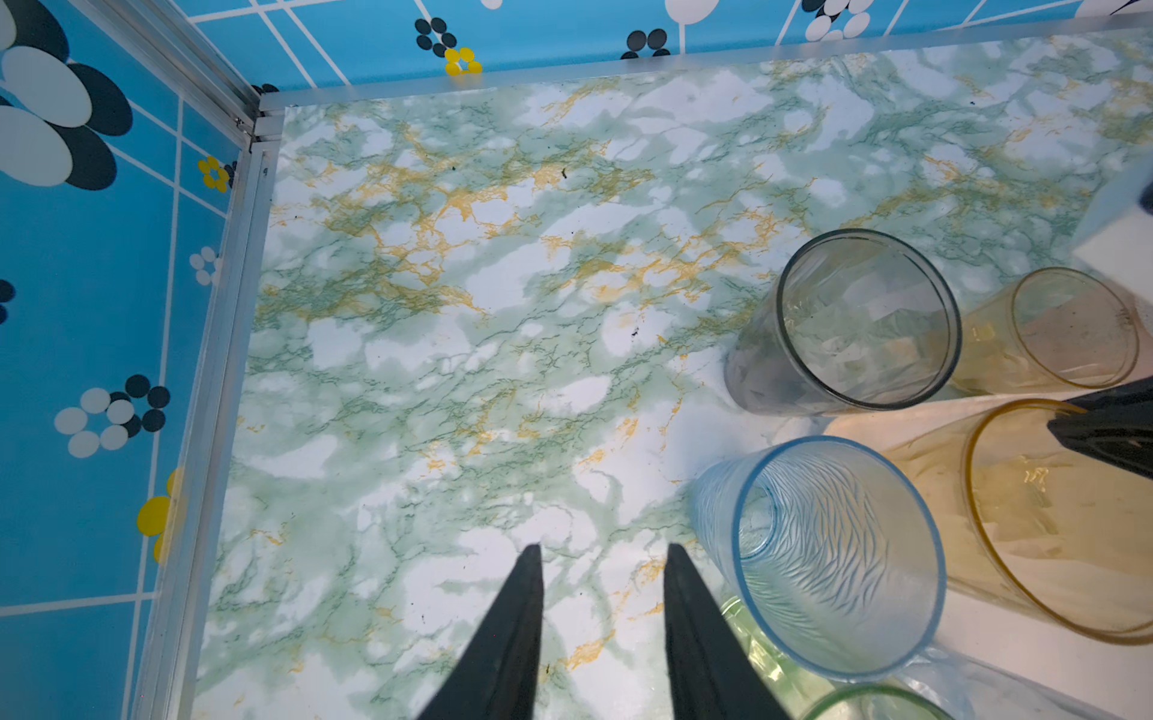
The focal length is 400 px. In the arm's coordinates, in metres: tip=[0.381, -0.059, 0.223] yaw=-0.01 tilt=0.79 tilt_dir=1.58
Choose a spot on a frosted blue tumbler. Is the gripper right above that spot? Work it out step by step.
Frosted blue tumbler: pixel (814, 528)
Spot straight below the gripper: (600, 508)
Gap right in the picture ≈ 0.131 m
Gap up in the picture ≈ -0.009 m
Picture right, in the arm's axes = (cos(yaw), sin(yaw)) = (cos(-0.01), sin(-0.01)) = (1.000, -0.010)
Picture up, in the arm's axes = (-sin(yaw), cos(yaw)) = (0.010, 1.000)
Move = gap right × picture right + gap up × picture up = 0.131 × (1.000, -0.010) + (-0.009) × (0.010, 1.000) = (0.131, -0.010) m
New position = tip + move = (0.381, -0.059) + (0.131, -0.010) = (0.512, -0.069) m
Distance to move = √(0.131² + (-0.010)²) = 0.131 m
Lined up (within 0.02 m)? 0.131 ≥ 0.02, so no
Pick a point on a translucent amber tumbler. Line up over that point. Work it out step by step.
Translucent amber tumbler: pixel (1063, 348)
Spot straight below the gripper: (600, 508)
Gap right in the picture ≈ 0.334 m
Gap up in the picture ≈ 0.099 m
Picture right, in the arm's axes = (cos(yaw), sin(yaw)) = (cos(-0.01), sin(-0.01)) = (1.000, -0.010)
Picture up, in the arm's axes = (-sin(yaw), cos(yaw)) = (0.010, 1.000)
Move = gap right × picture right + gap up × picture up = 0.334 × (1.000, -0.010) + 0.099 × (0.010, 1.000) = (0.335, 0.096) m
New position = tip + move = (0.381, -0.059) + (0.335, 0.096) = (0.716, 0.037) m
Distance to move = √(0.335² + 0.096²) = 0.348 m
Already lined up (within 0.02 m)? 0.348 ≥ 0.02, so no
